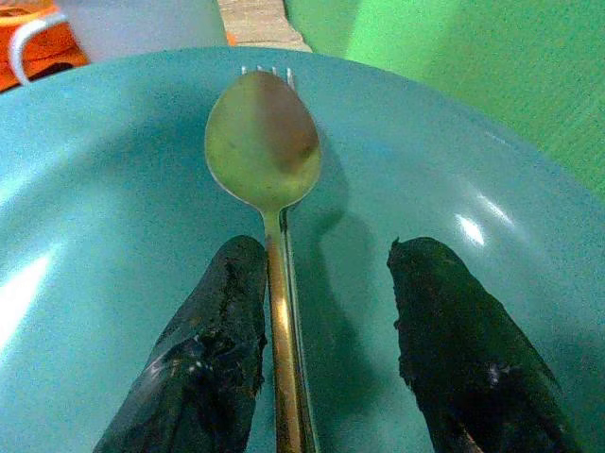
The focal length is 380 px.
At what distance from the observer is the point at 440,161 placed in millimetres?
135

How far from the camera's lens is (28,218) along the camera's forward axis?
11.0 cm

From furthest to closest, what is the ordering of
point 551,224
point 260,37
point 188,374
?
point 260,37 → point 551,224 → point 188,374

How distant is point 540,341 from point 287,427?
7.4 cm

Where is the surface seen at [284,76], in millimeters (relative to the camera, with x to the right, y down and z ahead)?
(-7, -56, 143)

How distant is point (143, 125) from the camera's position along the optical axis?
0.129m

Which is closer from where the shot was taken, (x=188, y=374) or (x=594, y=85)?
(x=188, y=374)

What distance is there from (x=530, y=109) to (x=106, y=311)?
0.148 meters

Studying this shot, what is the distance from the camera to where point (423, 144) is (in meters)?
0.137

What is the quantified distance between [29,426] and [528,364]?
10.7 centimetres

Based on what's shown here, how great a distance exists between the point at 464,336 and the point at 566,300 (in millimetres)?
63

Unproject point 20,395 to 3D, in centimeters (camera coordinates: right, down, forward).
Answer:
(-6.8, 4.2, 9.2)

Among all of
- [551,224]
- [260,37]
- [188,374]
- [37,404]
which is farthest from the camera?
[260,37]

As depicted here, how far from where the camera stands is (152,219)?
123 mm

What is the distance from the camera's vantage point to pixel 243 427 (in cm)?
6.7

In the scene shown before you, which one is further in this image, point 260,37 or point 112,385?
point 260,37

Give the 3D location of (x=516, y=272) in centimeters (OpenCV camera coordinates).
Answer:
(6.6, 1.5, 11.7)

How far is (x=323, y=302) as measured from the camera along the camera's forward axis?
0.365 feet

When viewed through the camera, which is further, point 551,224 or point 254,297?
point 551,224

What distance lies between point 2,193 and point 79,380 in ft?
0.187

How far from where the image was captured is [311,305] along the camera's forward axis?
11.0 cm

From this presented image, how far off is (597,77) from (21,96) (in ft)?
0.560

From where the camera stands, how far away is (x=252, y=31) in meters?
0.308
